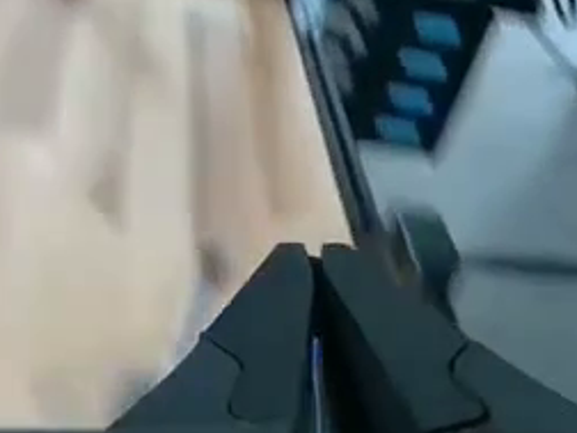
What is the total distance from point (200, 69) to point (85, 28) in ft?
0.324

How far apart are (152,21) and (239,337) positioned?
558 millimetres

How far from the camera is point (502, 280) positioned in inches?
70.10

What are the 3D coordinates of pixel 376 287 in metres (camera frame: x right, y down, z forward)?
(0.011, 0.008, 0.092)

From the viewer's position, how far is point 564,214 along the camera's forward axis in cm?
205.4

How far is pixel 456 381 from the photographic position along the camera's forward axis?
6.8cm

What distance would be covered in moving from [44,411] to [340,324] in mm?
261

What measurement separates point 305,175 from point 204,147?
0.223ft

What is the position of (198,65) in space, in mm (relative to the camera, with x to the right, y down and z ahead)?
(-70, -116, 559)

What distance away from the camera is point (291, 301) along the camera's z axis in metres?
0.084

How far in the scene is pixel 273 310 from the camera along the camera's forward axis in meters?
0.082

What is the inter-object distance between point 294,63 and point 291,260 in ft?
1.688

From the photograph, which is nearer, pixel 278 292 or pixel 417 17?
pixel 278 292

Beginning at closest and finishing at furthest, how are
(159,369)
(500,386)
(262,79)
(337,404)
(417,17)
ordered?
1. (500,386)
2. (337,404)
3. (159,369)
4. (262,79)
5. (417,17)

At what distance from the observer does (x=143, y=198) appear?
0.429m

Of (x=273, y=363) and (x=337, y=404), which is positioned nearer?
(x=273, y=363)

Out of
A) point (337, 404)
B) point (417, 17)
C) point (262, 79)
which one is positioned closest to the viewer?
point (337, 404)

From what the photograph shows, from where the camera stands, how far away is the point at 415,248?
365mm

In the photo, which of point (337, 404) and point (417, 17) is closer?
point (337, 404)

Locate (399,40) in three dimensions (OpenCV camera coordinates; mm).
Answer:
(114, -183, 762)

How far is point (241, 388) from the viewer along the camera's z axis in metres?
0.065

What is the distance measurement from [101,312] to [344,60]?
489 millimetres

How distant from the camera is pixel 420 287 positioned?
36.0 centimetres
